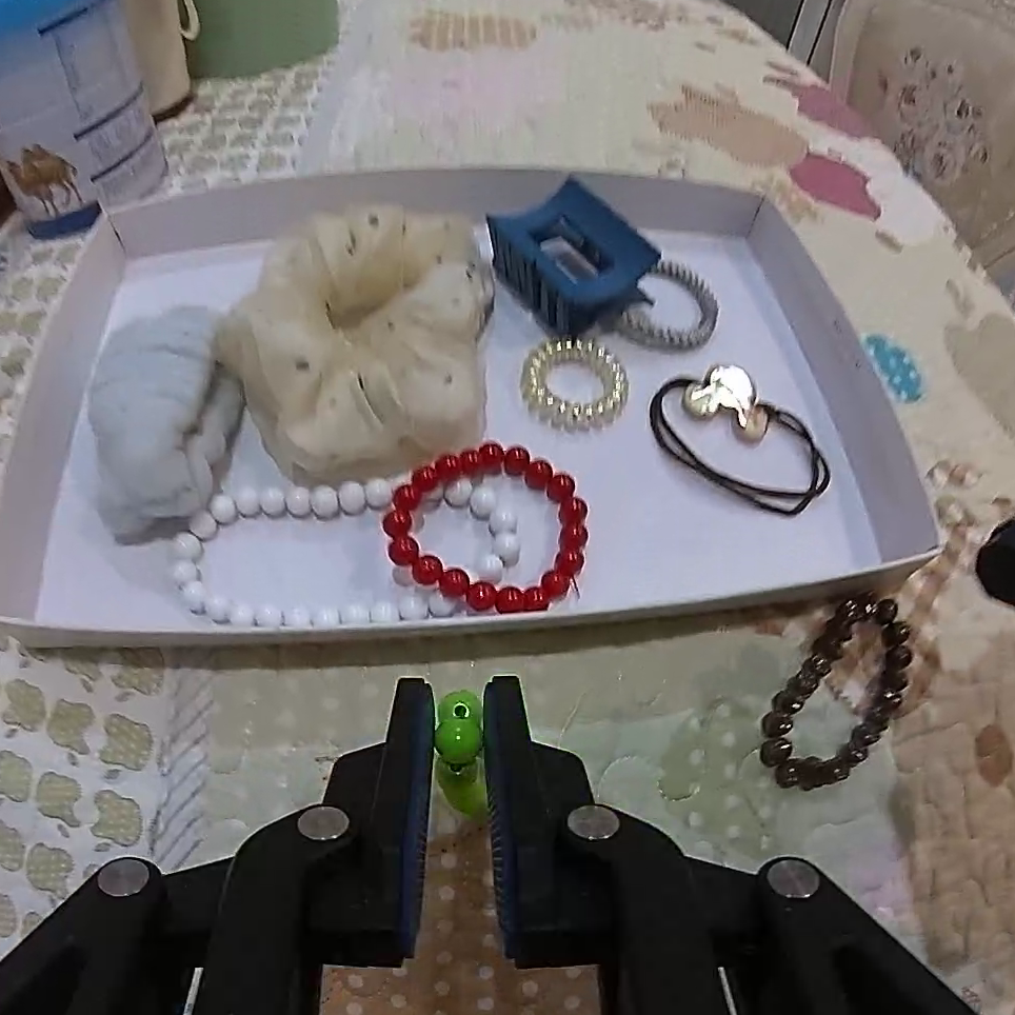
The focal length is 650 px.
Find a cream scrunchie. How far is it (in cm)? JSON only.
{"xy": [352, 349], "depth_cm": 21.3}
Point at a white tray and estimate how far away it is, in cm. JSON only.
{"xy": [673, 543], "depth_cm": 22.0}
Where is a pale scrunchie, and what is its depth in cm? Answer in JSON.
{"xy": [164, 411], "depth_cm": 19.4}
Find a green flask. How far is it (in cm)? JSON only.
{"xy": [287, 2], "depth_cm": 34.2}
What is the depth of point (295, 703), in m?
0.194
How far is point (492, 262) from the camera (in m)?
0.270
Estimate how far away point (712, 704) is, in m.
0.197
